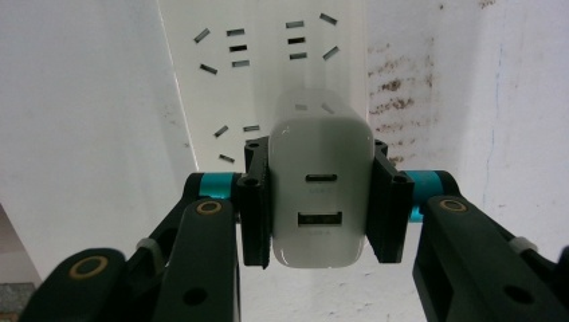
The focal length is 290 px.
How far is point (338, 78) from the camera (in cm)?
13.0
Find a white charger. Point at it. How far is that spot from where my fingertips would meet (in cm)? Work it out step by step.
Where the fingertips would meet: at (307, 177), depth: about 11.2 cm
White charger: at (321, 138), depth: about 8.5 cm
Ahead = object depth - fingertip depth = 8.5 - 11.2 = -2.7 cm
Right of the fingertips: about 0.2 cm
Down from the fingertips: about -1.3 cm
Total distance = sqrt(ahead^2 + right^2 + down^2) = sqrt((-2.7)^2 + 0.2^2 + (-1.3)^2) = 3.0 cm
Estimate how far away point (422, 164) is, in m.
0.177
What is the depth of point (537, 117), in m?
0.170
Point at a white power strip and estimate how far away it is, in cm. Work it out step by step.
Location: (255, 50)
Edges: (179, 85), (365, 85)
Span in pixels = 365 - 179 = 186 px
Actual span: about 8.3 cm
Distance from the camera = focal length * actual span / span in pixels = 290 * 8.3 / 186 = 12.9 cm
